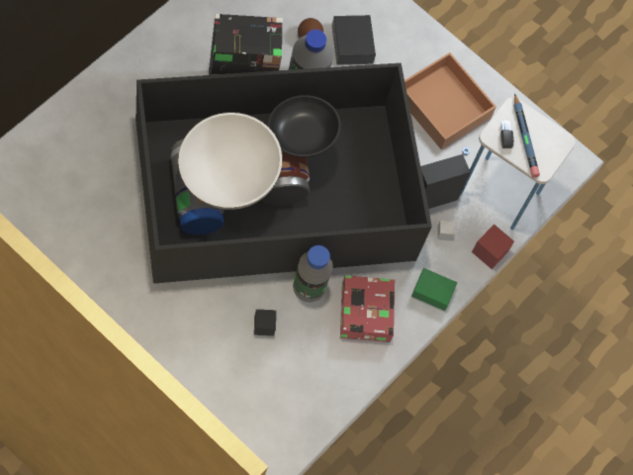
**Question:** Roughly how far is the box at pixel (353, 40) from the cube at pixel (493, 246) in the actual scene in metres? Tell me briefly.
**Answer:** Just about 0.39 m.

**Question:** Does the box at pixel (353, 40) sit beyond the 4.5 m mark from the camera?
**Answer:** no

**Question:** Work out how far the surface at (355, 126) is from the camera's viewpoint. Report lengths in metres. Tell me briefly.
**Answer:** I'd estimate 2.29 m.

